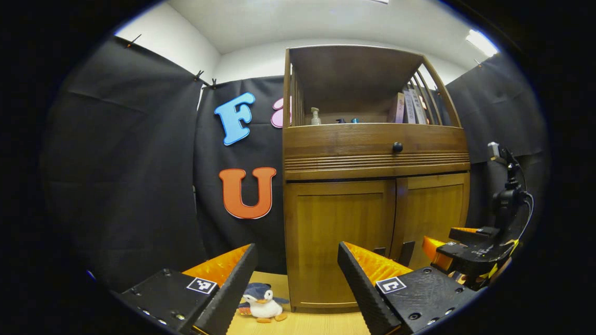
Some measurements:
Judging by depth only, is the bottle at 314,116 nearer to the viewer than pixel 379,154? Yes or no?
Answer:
No
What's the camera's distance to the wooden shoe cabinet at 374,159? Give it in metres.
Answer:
It's about 0.348 metres away.
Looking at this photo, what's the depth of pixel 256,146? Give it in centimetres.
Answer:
Depth: 83.0 centimetres.
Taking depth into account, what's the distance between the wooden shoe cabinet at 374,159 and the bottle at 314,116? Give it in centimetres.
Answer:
roughly 46.8 centimetres
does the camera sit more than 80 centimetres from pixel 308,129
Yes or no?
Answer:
No
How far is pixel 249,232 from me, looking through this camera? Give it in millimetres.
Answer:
Around 776 millimetres.
